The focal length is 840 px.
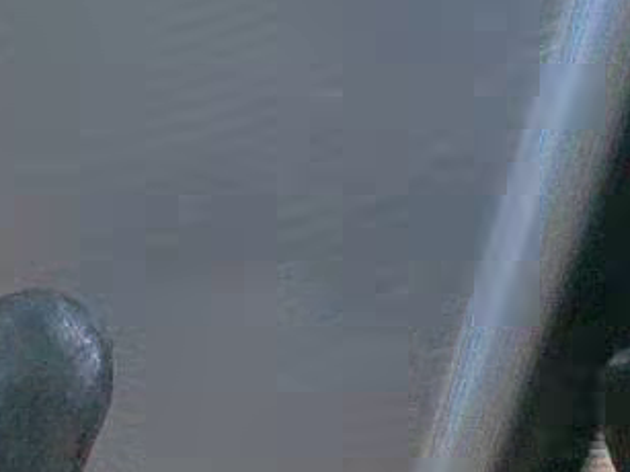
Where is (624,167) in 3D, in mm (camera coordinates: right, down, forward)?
(42, -9, 117)

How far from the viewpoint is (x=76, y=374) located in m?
0.09

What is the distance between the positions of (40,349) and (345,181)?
2.11 inches

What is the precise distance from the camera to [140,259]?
0.13m

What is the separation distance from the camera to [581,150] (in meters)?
0.12

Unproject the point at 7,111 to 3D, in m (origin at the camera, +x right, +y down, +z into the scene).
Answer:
(-0.046, -0.018, 0.124)

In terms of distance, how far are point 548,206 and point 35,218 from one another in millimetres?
76

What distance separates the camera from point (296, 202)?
0.405 ft

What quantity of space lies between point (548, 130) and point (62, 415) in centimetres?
7.3

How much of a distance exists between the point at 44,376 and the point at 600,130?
0.08 metres

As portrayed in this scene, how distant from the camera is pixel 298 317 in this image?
12.8 centimetres

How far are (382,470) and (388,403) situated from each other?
12mm

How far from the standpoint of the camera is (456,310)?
0.12 m

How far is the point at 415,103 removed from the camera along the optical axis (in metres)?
0.12

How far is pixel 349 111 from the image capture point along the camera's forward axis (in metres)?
0.12

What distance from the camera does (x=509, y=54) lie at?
0.374ft

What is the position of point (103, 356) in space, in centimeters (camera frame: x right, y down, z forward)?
(-2.6, 1.5, 9.9)

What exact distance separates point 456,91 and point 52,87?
0.06 m
